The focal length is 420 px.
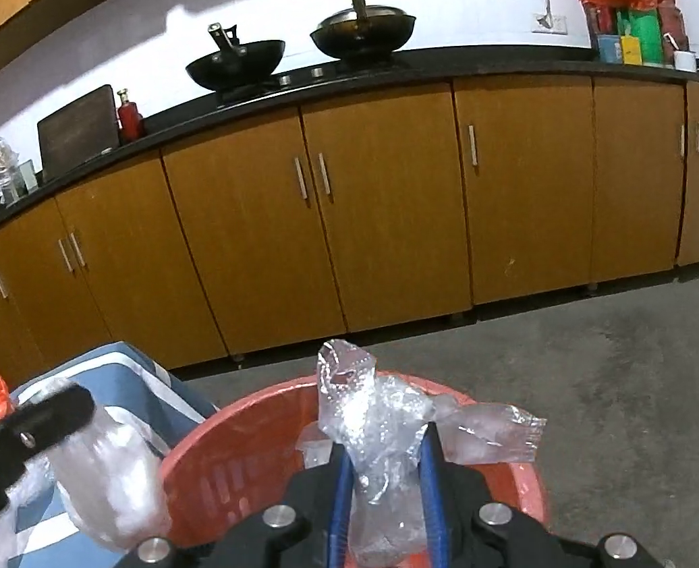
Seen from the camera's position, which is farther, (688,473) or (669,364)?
(669,364)

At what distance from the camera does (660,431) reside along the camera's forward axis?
2.226 feet

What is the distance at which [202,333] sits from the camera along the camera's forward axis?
3.901ft

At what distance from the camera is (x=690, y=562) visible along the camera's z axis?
404mm

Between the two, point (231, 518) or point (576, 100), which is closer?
point (231, 518)

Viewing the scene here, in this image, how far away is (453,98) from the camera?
93.1 centimetres

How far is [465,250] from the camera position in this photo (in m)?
1.105

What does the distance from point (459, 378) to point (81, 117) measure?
5.611 feet

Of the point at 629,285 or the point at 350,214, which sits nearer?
the point at 350,214

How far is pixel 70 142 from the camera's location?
1360 millimetres

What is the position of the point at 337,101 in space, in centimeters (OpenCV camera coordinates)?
(-3.5, -44.1, 93.3)

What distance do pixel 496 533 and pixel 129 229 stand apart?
3.890 ft

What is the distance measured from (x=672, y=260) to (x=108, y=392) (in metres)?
1.560

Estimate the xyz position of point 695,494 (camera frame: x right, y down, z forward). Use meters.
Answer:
(0.671, 0.390, 0.514)

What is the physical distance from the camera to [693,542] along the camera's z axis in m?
0.433

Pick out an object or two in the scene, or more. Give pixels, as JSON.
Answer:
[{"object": "crumpled clear plastic bag", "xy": [381, 428]}]

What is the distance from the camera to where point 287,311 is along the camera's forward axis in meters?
1.170

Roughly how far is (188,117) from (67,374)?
4.122ft
